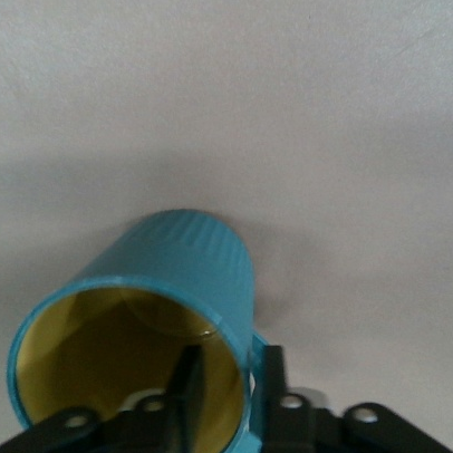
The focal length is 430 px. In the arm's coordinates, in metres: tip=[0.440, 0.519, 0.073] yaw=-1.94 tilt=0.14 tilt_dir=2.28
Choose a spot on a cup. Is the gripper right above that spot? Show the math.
Cup: pixel (170, 288)
Spot straight below the gripper: (247, 291)
Offset right in the image ≈ -0.018 m
Offset up in the image ≈ 0.039 m
Image right, in the arm's axes = (cos(yaw), sin(yaw)) = (cos(-1.94), sin(-1.94)) = (-0.361, -0.933)
Image up, in the arm's axes = (-sin(yaw), cos(yaw)) = (0.933, -0.361)
Move = offset right × image right + offset up × image up = -0.018 × (-0.361, -0.933) + 0.039 × (0.933, -0.361) = (0.043, 0.003) m
Target = tip + move = (0.440, 0.519) + (0.043, 0.003) = (0.483, 0.522) m
Length of the move = √(0.043² + 0.003²) = 0.043 m
Lined up (within 0.02 m)? 0.043 ≥ 0.02, so no
